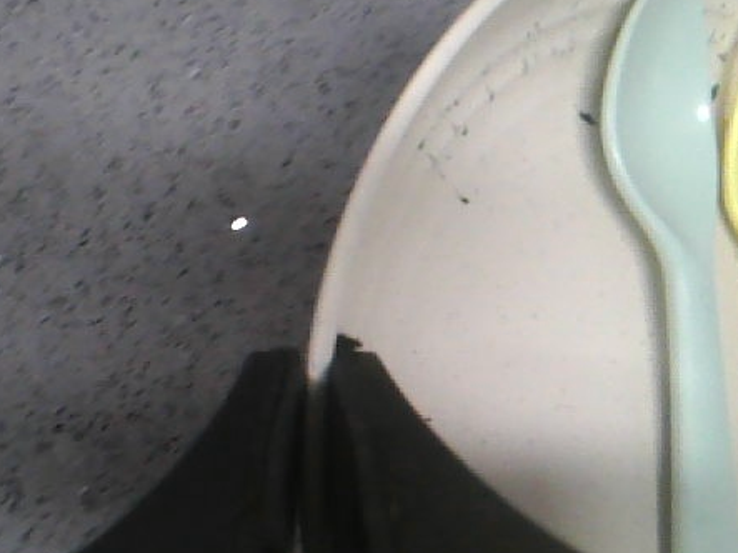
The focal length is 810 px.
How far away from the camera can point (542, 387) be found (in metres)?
0.17

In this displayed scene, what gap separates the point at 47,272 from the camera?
0.23 metres

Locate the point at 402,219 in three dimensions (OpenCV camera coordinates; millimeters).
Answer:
(6, -11, 153)

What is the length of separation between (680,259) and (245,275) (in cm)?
12.2

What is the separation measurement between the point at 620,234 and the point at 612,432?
0.140 ft

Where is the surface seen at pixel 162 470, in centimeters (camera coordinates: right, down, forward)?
(-5.8, 5.4, 23.0)

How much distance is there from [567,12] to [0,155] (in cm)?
16.5

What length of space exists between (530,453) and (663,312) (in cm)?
4.9

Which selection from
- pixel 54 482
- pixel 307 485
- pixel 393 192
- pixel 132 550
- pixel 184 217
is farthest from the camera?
pixel 184 217

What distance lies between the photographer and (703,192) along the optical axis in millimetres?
191

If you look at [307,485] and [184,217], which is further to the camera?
[184,217]

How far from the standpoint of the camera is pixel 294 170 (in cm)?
25.7

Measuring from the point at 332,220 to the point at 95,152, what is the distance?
7.6 centimetres

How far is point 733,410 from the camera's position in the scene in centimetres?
19.7

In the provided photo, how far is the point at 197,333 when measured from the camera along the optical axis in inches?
9.44

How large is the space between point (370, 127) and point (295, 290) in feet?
0.20

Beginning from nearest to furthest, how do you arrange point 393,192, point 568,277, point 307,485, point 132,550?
point 132,550 < point 307,485 < point 393,192 < point 568,277

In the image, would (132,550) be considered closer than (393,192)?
Yes

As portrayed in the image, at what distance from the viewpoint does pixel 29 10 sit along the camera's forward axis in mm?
245

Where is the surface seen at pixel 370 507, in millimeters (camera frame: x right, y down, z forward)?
(0, 22, 80)

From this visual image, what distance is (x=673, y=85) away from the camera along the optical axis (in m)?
0.18

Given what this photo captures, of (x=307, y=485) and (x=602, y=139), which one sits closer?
(x=307, y=485)

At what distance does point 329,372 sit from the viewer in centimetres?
11.8
